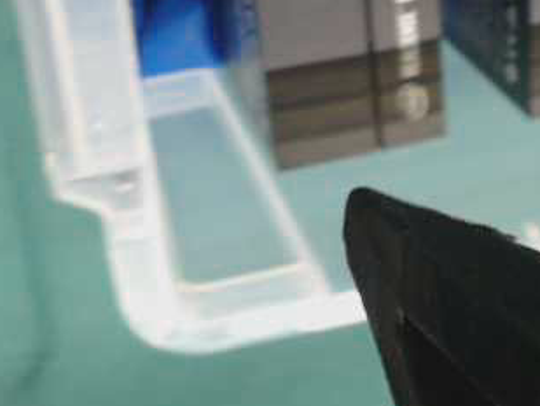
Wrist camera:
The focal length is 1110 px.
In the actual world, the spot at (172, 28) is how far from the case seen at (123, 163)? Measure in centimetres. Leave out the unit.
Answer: 13.4
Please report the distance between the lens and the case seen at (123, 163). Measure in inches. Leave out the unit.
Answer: 10.6
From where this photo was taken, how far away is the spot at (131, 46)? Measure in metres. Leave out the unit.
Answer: 0.256
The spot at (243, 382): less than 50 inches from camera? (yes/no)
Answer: yes
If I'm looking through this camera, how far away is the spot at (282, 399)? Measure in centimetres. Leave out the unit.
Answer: 52.9
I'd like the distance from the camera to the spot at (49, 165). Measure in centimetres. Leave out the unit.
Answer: 27.6
